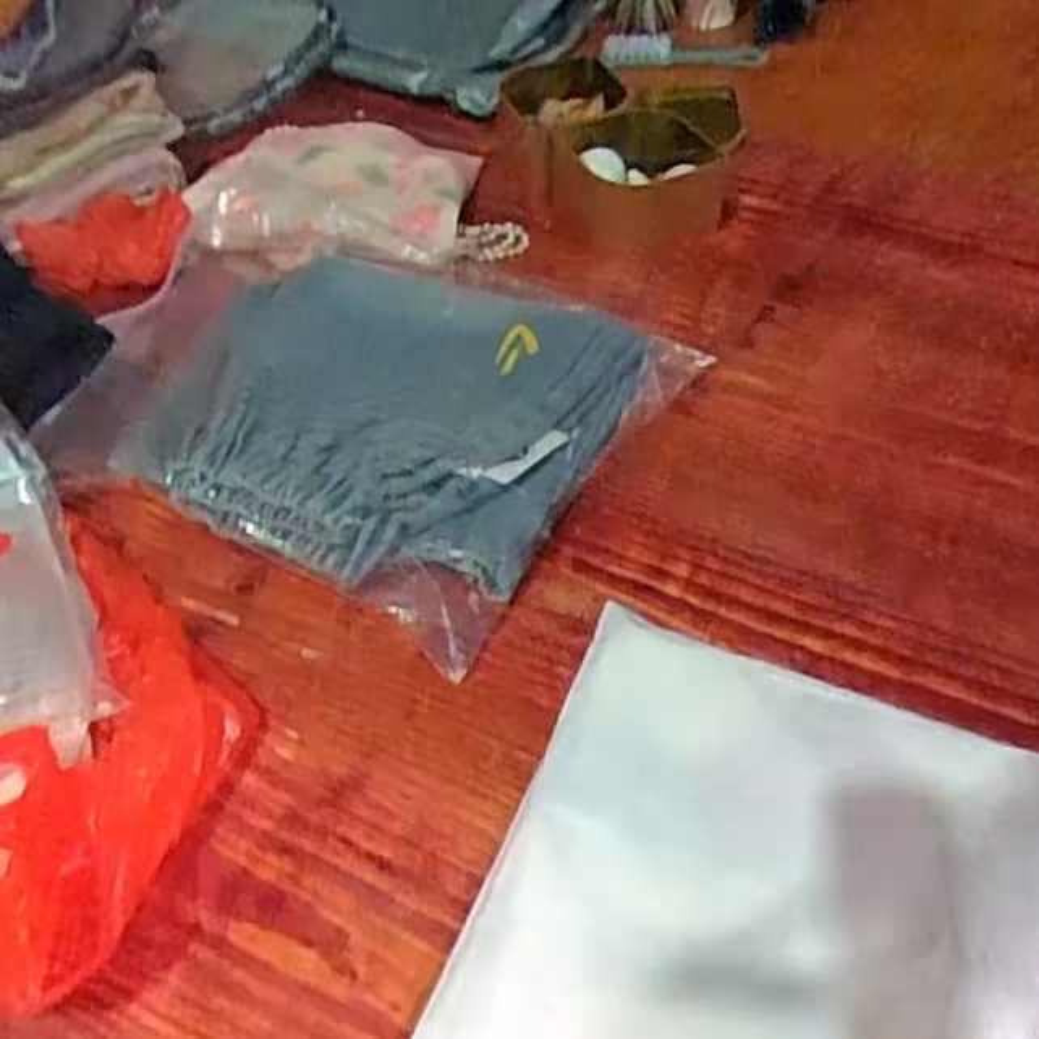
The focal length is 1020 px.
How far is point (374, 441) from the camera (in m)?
0.609
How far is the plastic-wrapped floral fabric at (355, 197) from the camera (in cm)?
77.9
